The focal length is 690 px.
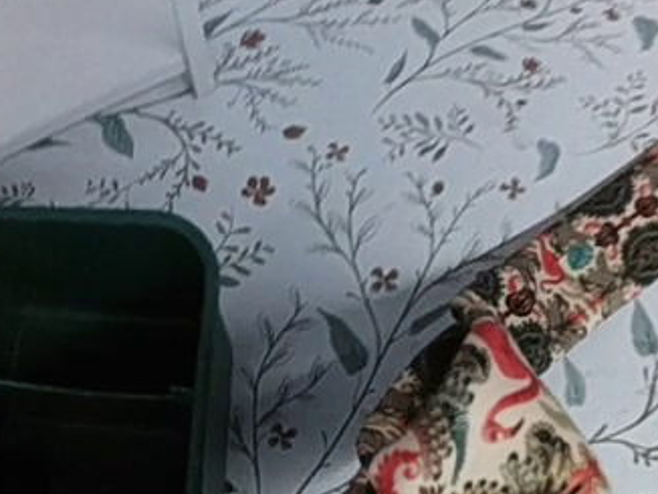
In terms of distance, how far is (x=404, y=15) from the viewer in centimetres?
39.8

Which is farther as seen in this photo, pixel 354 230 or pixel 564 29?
pixel 564 29

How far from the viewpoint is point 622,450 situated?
0.28 meters

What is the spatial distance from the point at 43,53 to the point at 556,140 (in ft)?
0.94

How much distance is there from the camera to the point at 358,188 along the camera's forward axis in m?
0.34

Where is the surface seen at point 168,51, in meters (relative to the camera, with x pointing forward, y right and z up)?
(0.345, -0.086, 0.101)

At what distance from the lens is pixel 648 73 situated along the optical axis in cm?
37.3

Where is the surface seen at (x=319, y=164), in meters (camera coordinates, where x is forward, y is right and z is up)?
(0.352, -0.005, 0.042)

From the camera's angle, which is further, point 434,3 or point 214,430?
point 434,3

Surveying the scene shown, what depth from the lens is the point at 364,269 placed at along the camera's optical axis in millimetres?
324

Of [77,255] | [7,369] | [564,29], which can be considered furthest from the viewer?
[564,29]

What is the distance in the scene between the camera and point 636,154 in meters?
0.35

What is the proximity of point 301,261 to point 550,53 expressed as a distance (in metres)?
0.20

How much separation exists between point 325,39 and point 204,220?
0.13 meters

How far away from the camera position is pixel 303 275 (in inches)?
12.77

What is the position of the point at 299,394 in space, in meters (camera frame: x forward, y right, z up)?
(0.299, -0.013, -0.065)

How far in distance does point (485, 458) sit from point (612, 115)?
31.4 centimetres

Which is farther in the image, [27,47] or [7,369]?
[27,47]

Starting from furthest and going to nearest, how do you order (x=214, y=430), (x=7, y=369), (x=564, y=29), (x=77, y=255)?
(x=564, y=29) → (x=7, y=369) → (x=77, y=255) → (x=214, y=430)

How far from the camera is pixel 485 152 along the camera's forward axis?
35.1cm

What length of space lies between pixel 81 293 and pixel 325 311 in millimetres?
111

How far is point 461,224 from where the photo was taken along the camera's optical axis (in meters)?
0.33

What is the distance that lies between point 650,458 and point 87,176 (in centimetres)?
31.2
